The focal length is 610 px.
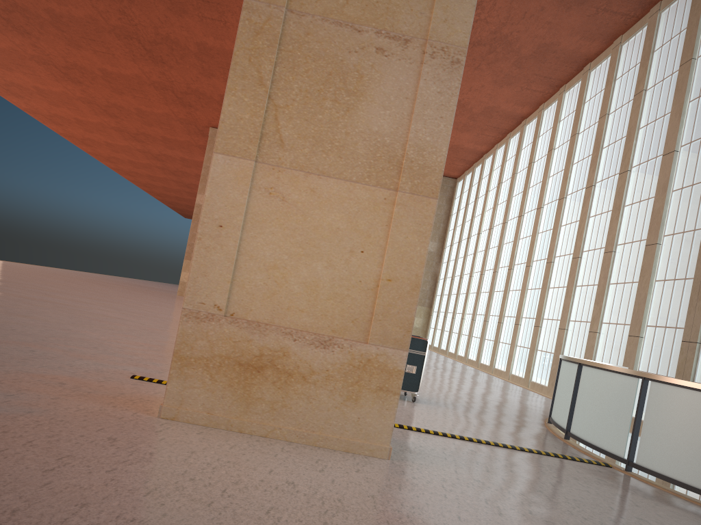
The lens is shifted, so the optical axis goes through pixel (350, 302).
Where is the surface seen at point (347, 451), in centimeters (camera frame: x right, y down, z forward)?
(-4, 197, 796)

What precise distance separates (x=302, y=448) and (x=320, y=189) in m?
3.38

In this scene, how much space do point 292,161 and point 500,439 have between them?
662cm

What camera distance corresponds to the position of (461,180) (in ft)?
200

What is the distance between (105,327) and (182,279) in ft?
147

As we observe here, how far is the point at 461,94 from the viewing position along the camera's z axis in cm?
4017

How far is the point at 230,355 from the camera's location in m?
7.90

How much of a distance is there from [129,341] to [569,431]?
10.7m

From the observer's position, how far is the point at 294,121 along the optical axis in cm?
799

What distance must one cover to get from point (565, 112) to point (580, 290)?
1249cm

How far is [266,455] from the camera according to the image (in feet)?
23.0

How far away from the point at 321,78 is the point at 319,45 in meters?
0.44

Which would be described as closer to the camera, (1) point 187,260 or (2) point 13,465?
(2) point 13,465

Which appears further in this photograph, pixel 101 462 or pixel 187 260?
pixel 187 260

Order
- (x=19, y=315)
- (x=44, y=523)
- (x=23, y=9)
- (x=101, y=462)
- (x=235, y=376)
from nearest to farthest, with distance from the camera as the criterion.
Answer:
(x=44, y=523) → (x=101, y=462) → (x=235, y=376) → (x=19, y=315) → (x=23, y=9)

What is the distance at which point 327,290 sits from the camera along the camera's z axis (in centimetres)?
801

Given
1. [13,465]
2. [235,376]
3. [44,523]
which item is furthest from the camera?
[235,376]

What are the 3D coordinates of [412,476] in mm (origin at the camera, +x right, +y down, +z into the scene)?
(756, 2126, 7393)

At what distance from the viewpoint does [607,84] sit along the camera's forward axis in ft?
96.9

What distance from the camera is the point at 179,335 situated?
25.8 ft

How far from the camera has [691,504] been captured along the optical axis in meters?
8.95

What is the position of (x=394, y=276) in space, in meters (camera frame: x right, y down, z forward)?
(0.59, -0.34, 8.03)

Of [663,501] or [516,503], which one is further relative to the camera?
[663,501]
